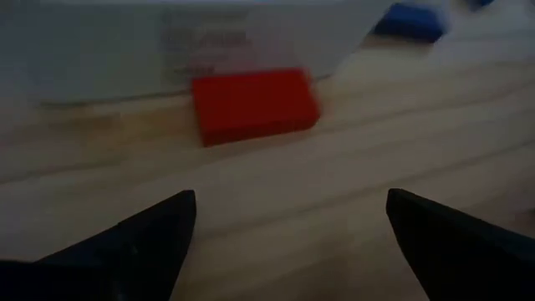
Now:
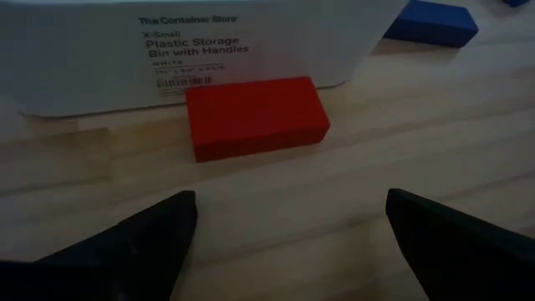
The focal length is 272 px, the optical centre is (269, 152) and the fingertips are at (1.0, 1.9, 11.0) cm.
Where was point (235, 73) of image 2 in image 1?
[236, 64]
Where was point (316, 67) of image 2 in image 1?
[307, 60]
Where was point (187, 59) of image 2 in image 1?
[196, 51]
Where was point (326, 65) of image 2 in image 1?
[316, 59]
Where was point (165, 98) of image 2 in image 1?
[173, 85]
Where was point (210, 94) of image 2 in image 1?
[214, 84]
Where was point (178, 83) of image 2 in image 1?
[185, 72]
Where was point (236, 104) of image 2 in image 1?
[237, 93]
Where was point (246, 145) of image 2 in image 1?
[247, 131]
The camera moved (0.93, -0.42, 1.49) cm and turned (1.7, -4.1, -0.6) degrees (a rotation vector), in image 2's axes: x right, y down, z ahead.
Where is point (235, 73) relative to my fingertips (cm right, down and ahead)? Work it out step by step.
Match in image 1: (236, 64)
Lens distortion: small
Corrected for the turn = (236, 64) rotated by (-1.7, 4.1, 0.6) degrees = (257, 73)
Shift in x = 257 − 235 = 22 px
Pixels from centre = 257 − 269 = -12 px
Depth = (focal length × move right − pixels from centre × move ahead) ÷ shift = (272 × 0.93 − (-12) × 1.49) ÷ 22 = (252.96 − (-17.88)) ÷ 22 = 270.84 ÷ 22 = 12.3 cm
Right of the camera = (x − centre x) × depth ÷ focal length = (235 − 269) × 12.3 ÷ 272 = -1.5 cm
Down from the camera = (y − centre y) × depth ÷ focal length = (73 − 152) × 12.3 ÷ 272 = -3.6 cm
Offset = (right, down, depth) − fingertips = (-1.5, -3.6, 12.3) − (1.0, 1.9, 11.0) = (-2.5, -5.5, 1.3) cm
Would closing now pinch that exact spot? no
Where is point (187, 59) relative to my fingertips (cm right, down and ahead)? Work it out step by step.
Match in image 1: (196, 51)
Lens distortion: small
Corrected for the turn = (196, 51) rotated by (-1.7, 4.1, 0.6) degrees = (218, 61)
Shift in x = 218 − 187 = 31 px
Pixels from centre = 218 − 269 = -51 px
Depth = (focal length × move right − pixels from centre × move ahead) ÷ shift = (272 × 0.93 − (-51) × 1.49) ÷ 31 = (252.96 − (-75.99)) ÷ 31 = 328.95 ÷ 31 = 10.6 cm
Right of the camera = (x − centre x) × depth ÷ focal length = (187 − 269) × 10.6 ÷ 272 = -3.2 cm
Down from the camera = (y − centre y) × depth ÷ focal length = (59 − 152) × 10.6 ÷ 272 = -3.6 cm
Offset = (right, down, depth) − fingertips = (-3.2, -3.6, 10.6) − (1.0, 1.9, 11.0) = (-4.2, -5.5, -0.4) cm
Would closing now pinch that exact spot? no
